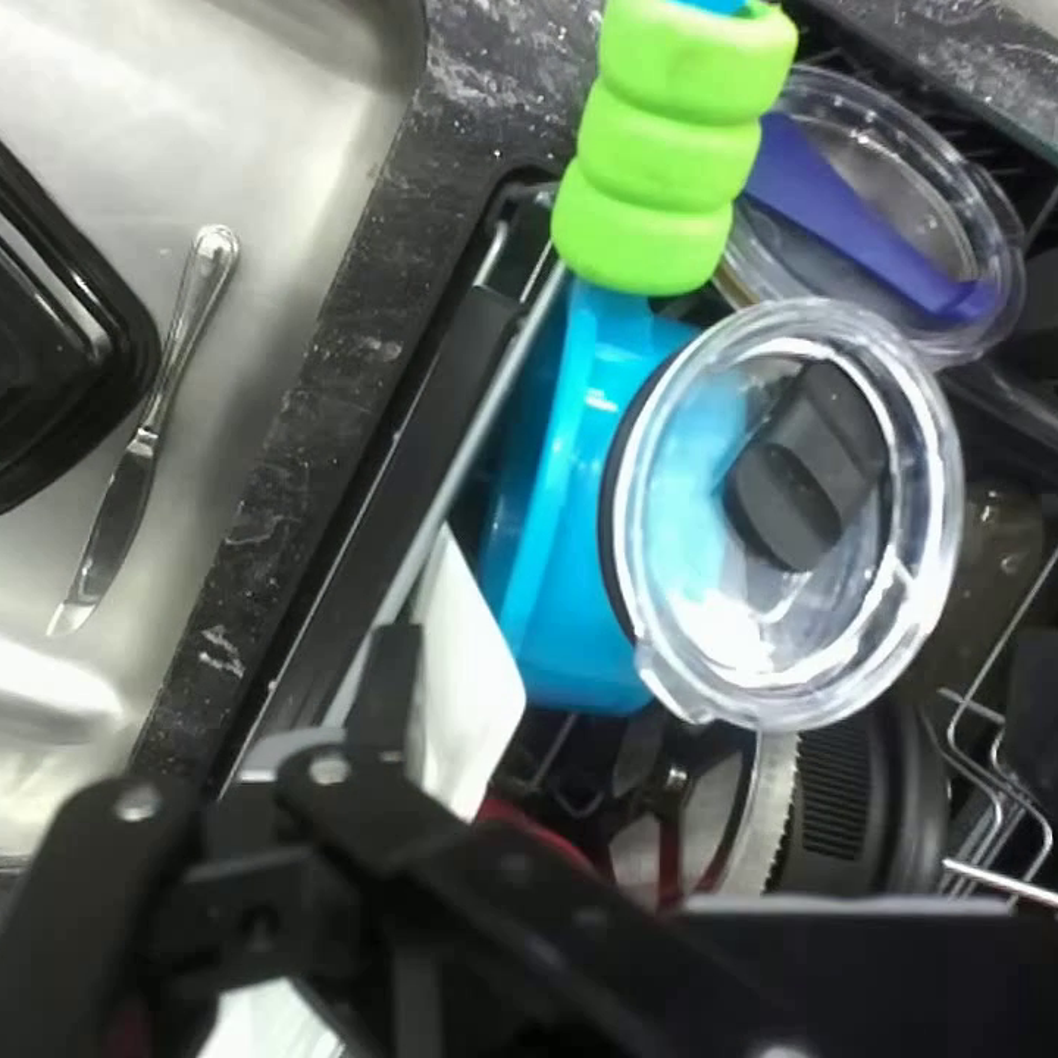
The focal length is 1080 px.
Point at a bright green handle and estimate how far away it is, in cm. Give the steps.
Pixel: (691, 63)
Edge pixels: (583, 118), (752, 161)
Size in the image = √((752 - 583)² + (161 - 118)²) = 174 px
Physical size ≈ 3.4 cm
Distance from the camera = focal length × physical size / size in the image = 1080 × 3.4 / 174 = 21.1 cm
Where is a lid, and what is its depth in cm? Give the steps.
Pixel: (782, 487)
Edge pixels: (753, 727), (809, 299)
Size in the image = √((809 - 753)² + (727 - 299)²) = 432 px
Physical size ≈ 8.9 cm
Distance from the camera = focal length × physical size / size in the image = 1080 × 8.9 / 432 = 22.2 cm
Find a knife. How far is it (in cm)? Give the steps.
Pixel: (213, 247)
Edge pixels: (72, 631), (224, 228)
Size in the image = √((224 - 72)² + (631 - 228)²) = 431 px
Physical size ≈ 22.8 cm
Distance from the camera = focal length × physical size / size in the image = 1080 × 22.8 / 431 = 57.1 cm
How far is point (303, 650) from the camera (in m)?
0.353
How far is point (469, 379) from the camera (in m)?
0.283
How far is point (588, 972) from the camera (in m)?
0.079
